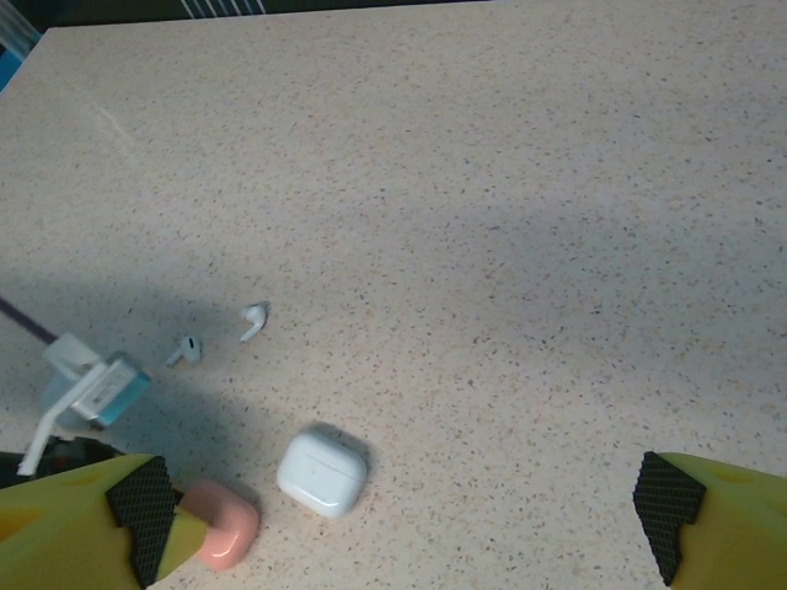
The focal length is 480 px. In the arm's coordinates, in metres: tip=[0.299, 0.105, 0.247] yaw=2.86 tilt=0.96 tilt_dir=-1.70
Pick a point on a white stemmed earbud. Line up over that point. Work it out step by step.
White stemmed earbud: at (255, 314)
Spot straight below the gripper: (483, 527)
Error right in the image: about -0.168 m
Error up in the image: about 0.161 m
Image right, in the arm's axes = (cos(yaw), sin(yaw)) = (cos(2.86), sin(2.86)) = (-0.961, 0.278)
Image up, in the arm's axes = (-sin(yaw), cos(yaw)) = (-0.278, -0.961)
Move = error right * image right + error up * image up = -0.168 * (-0.961, 0.278) + 0.161 * (-0.278, -0.961) = (0.117, -0.201) m
Target = tip + move = (0.299, 0.105) + (0.117, -0.201) = (0.416, -0.096) m
Distance to move = sqrt(0.117^2 + (-0.201)^2) = 0.233 m
Lined up to begin with (within 0.02 m)? 0.233 >= 0.02, so no
